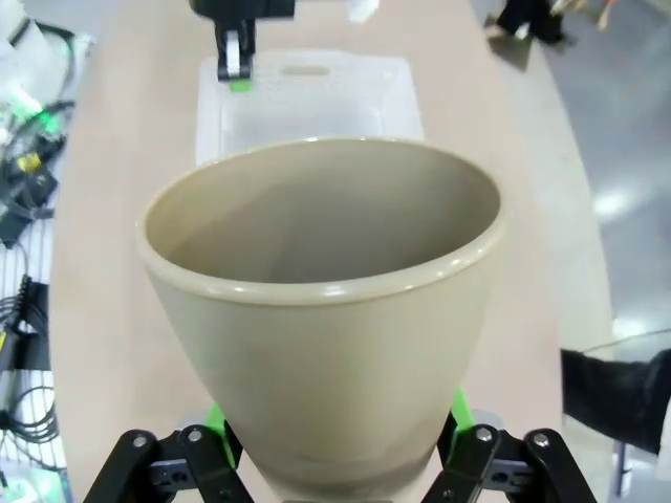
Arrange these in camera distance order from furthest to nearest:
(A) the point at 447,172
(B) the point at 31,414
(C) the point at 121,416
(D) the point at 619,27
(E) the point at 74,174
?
(D) the point at 619,27
(B) the point at 31,414
(E) the point at 74,174
(C) the point at 121,416
(A) the point at 447,172

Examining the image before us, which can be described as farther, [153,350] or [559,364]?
[559,364]

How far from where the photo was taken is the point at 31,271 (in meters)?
0.463

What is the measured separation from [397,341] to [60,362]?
0.425 metres

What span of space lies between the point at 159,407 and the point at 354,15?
538 millimetres

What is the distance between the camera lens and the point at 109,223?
0.361 m

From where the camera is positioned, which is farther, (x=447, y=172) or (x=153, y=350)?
(x=153, y=350)

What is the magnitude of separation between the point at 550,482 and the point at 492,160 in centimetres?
41.7

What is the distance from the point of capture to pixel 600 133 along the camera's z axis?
1.493 m

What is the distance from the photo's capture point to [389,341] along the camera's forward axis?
0.203 feet

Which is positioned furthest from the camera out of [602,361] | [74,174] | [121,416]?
[602,361]

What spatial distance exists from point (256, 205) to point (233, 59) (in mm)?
208

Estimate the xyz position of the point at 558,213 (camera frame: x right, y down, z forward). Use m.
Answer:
(0.895, -0.202, 1.373)

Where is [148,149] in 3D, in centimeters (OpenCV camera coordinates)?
(-21.7, -12.8, 38.1)

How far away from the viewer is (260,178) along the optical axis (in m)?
0.113

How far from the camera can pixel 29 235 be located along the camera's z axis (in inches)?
18.71

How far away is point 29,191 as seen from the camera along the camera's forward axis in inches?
18.52

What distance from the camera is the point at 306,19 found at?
436 mm

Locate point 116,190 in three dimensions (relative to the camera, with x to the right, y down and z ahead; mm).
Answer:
(-248, -81, 369)

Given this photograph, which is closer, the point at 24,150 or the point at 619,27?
the point at 24,150

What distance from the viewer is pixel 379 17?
45.0 centimetres

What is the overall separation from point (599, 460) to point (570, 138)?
4.681ft

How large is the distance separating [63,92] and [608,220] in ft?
6.352
